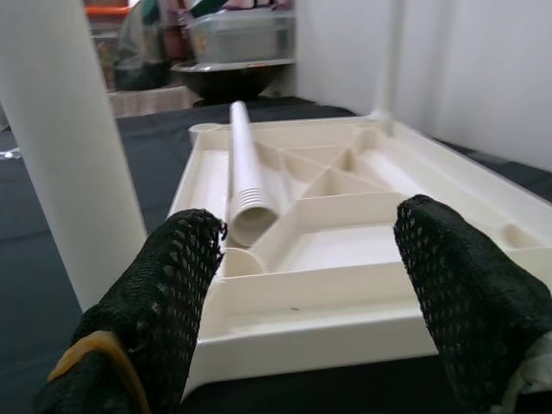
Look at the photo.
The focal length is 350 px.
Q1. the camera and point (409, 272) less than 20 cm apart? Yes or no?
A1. Yes

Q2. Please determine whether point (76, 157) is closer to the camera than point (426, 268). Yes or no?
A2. No

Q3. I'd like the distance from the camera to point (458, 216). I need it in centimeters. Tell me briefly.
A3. Looks like 8.3 cm.

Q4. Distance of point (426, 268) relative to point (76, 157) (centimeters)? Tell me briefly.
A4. 12.1 cm

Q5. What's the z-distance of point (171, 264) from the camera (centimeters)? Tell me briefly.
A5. 7.2 cm.

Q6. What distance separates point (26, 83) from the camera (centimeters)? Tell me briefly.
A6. About 11.3 cm.

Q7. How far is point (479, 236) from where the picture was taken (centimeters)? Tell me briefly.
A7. Somewhere near 7.2 cm.

